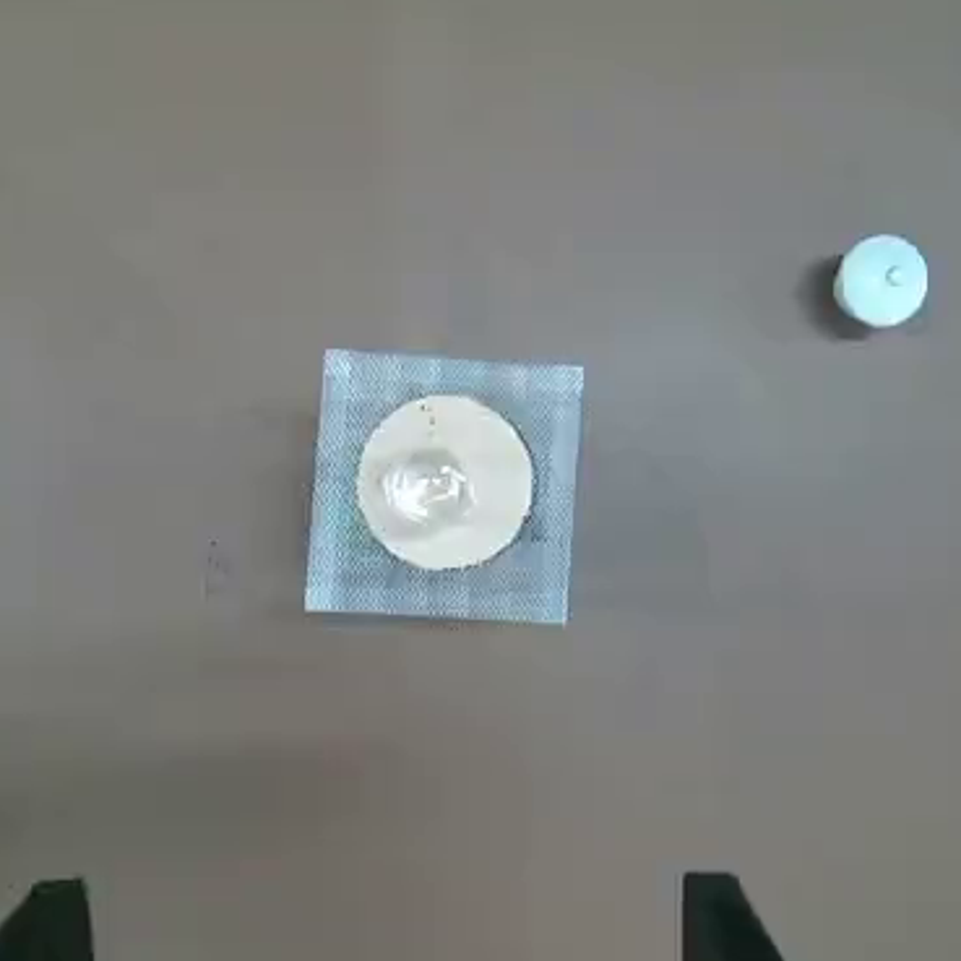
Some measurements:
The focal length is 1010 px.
- open gripper how much for the white-capped bottle? Roughly is fine.
- roughly 2 inches
